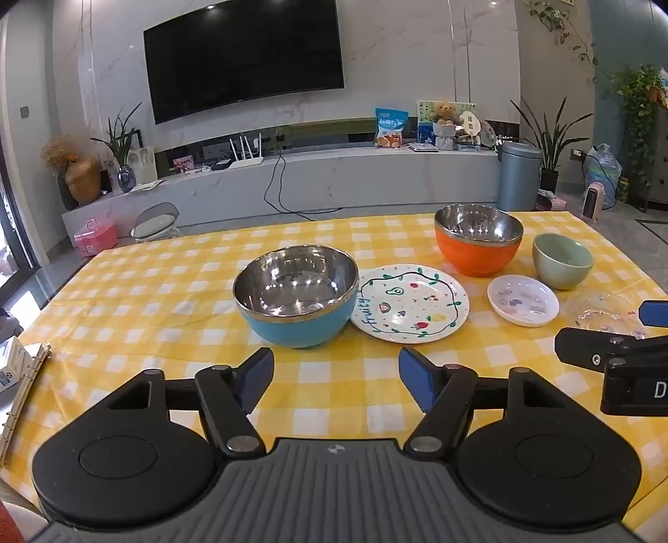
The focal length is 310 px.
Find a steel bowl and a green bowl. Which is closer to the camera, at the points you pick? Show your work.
Steel bowl: pixel (295, 295), depth ≈ 34.4 cm
Green bowl: pixel (555, 249), depth ≈ 38.1 cm
Compare the depths: 34.4 < 38.1
Closer: steel bowl
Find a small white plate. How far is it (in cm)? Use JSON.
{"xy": [522, 300], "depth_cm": 34.5}
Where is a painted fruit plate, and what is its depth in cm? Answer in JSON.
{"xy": [404, 302], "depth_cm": 36.2}
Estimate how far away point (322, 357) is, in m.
0.31
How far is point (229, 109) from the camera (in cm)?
165.8
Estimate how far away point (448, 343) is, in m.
0.31
